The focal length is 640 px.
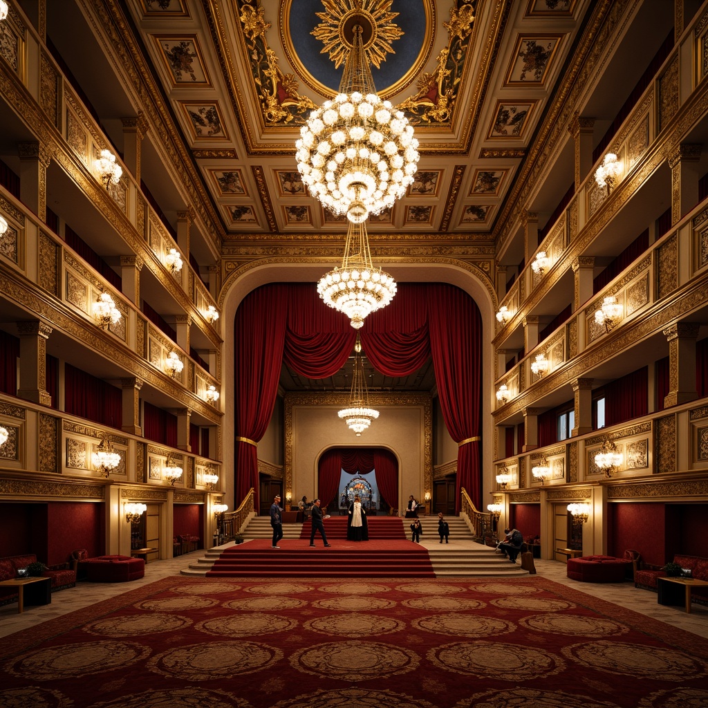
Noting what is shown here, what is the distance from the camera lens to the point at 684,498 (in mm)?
8312

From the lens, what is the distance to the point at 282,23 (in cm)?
1157

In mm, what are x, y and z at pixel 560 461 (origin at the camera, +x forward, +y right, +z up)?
(13133, 4262, -2220)

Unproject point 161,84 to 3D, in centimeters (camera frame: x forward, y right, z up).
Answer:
(1264, -383, 535)

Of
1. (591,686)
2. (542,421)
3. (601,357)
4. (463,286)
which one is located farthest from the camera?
(463,286)

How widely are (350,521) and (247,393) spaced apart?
18.6ft

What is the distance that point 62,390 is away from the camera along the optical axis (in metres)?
11.0

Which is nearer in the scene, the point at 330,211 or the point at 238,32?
the point at 238,32

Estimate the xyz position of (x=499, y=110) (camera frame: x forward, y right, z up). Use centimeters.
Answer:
(1357, 311, 519)

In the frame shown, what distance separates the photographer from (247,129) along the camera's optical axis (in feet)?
46.6

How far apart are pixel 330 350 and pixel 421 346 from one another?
9.67 feet

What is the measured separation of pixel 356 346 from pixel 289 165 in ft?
28.9

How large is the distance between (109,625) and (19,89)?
21.2 ft

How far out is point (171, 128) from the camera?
13.7 meters

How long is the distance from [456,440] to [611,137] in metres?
10.7

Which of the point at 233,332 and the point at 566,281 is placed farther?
the point at 233,332

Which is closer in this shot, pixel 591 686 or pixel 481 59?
pixel 591 686

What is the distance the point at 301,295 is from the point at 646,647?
52.4 feet

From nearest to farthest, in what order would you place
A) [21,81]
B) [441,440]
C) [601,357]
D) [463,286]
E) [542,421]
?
[21,81] < [601,357] < [542,421] < [463,286] < [441,440]

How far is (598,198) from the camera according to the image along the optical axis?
37.8 feet

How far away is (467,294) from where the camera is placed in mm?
20703

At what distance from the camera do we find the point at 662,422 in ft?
29.1

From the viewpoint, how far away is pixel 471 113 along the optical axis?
13.7 m
